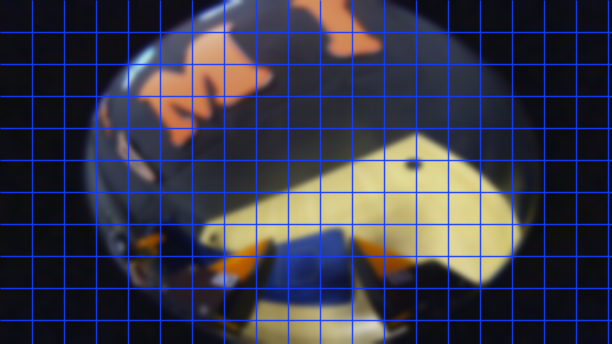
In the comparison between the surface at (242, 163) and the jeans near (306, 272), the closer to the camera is the jeans near (306, 272).
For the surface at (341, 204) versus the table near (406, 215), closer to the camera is the table near (406, 215).
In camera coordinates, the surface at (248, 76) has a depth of 0.265m.
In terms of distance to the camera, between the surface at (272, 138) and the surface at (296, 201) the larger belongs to the surface at (296, 201).
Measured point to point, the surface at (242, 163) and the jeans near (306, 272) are 0.387m apart.
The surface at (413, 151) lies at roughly 0.405m from the camera.
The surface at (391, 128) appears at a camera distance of 0.425m.
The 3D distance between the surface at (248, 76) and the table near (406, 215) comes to 0.512m.
